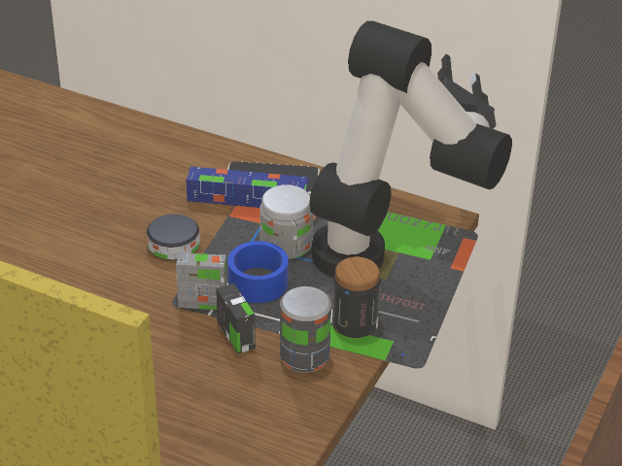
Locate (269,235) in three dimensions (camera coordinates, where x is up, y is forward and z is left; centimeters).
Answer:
(-0.4, 214.9, 6.6)

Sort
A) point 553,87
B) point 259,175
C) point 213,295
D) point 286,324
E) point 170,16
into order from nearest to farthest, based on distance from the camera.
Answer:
point 286,324, point 213,295, point 259,175, point 170,16, point 553,87

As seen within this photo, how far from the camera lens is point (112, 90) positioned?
2.923m

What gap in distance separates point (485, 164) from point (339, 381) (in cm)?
39.1

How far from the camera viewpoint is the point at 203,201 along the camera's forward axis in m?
2.287

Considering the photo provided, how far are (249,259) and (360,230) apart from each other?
19.3 cm

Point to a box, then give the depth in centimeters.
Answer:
(235, 318), 196.2 centimeters

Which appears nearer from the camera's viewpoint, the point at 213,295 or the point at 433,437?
the point at 213,295

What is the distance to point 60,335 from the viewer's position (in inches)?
48.86

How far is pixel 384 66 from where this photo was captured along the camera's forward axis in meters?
2.008

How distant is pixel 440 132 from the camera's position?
203.8 cm

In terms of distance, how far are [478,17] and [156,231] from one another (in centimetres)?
70.7

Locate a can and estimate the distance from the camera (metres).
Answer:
(305, 329), 1.916 metres

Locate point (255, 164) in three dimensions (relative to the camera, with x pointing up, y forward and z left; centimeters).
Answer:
(12.0, 236.5, 9.8)

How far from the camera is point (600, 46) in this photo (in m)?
4.284

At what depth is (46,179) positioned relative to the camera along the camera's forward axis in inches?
91.98

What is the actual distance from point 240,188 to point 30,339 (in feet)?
3.346

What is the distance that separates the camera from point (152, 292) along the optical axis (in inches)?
83.01

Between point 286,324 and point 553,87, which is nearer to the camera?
point 286,324
